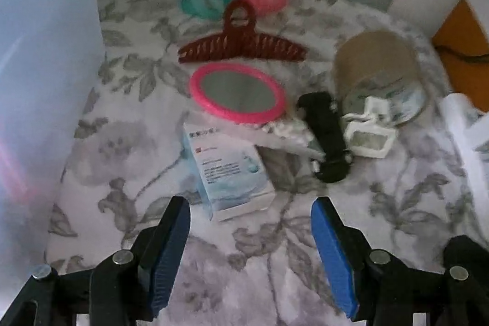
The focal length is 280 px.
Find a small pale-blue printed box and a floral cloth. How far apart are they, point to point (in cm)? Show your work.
Small pale-blue printed box: at (227, 174), depth ~ 18.7 cm
Floral cloth: at (241, 298), depth ~ 16.7 cm
Difference in the image plane ~ 8.4 cm
Depth difference = 18.7 - 16.7 = 2.0 cm
Straight-line distance = sqrt(difference in the image plane**2 + depth difference**2) = sqrt(8.4**2 + 2.0**2) = 8.6 cm
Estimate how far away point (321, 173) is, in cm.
21.2
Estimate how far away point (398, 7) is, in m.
0.390
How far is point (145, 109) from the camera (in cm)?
23.3
